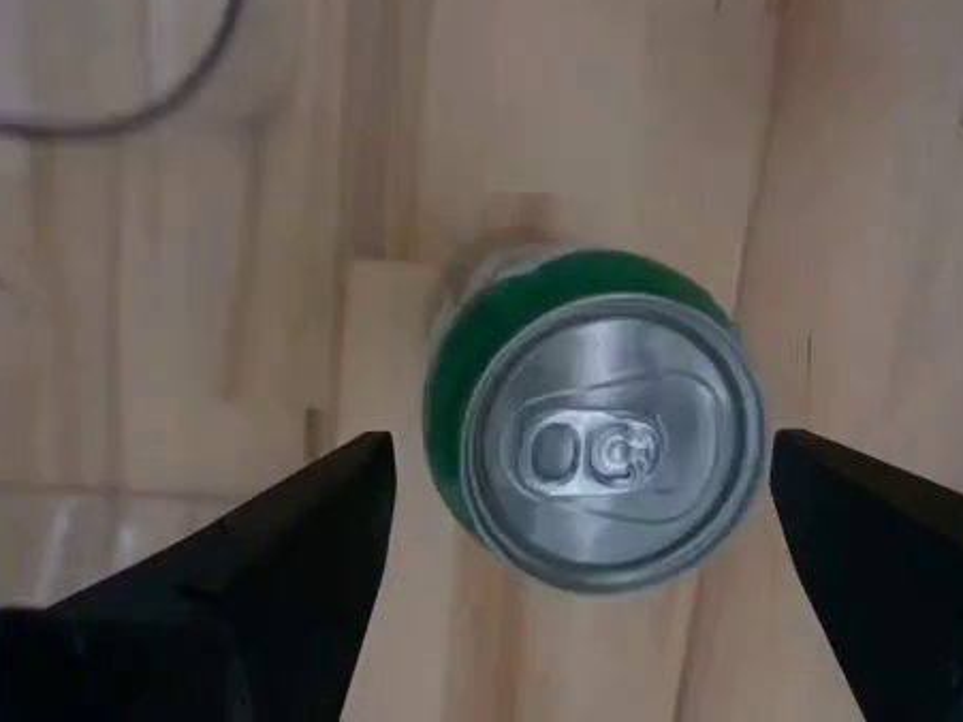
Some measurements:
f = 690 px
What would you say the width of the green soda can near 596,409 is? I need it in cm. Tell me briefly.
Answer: Looks like 5.9 centimeters.
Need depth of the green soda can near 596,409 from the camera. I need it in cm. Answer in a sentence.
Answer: Its depth is about 11.6 centimeters.
